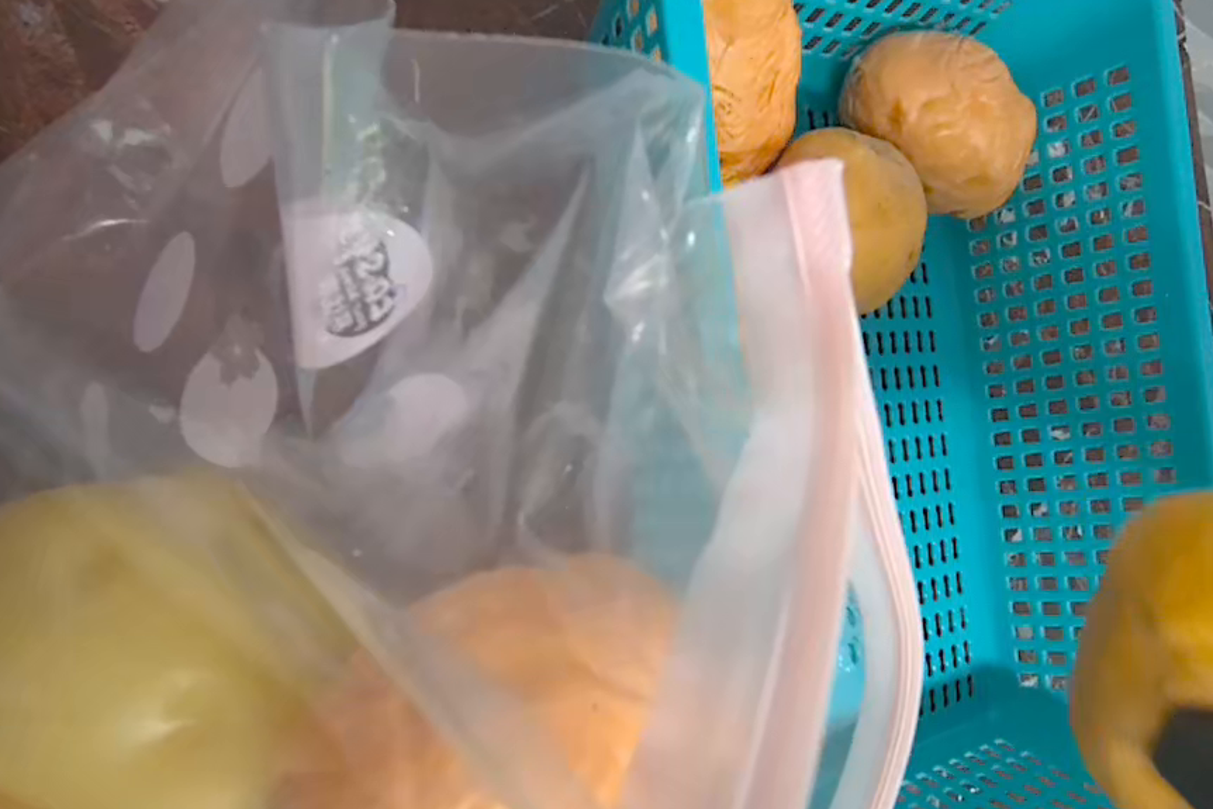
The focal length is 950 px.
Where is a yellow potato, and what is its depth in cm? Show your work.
Pixel: (887, 207)
Edge pixels: (824, 128), (907, 278)
Size in the image = √((907 − 824)² + (278 − 128)²) = 171 px
Physical size ≈ 6.1 cm
Distance = focal length × physical size / size in the image = 950 × 6.1 / 171 = 33.9 cm
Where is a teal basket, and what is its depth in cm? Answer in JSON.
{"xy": [1046, 383], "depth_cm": 42.9}
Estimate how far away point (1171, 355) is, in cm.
39.0
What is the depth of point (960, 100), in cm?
37.9
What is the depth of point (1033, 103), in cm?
42.5
